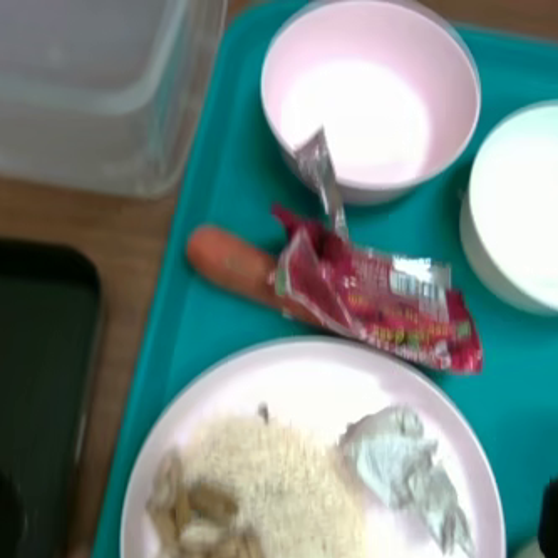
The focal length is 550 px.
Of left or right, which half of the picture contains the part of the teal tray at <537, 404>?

right

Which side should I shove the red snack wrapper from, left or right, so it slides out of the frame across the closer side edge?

left

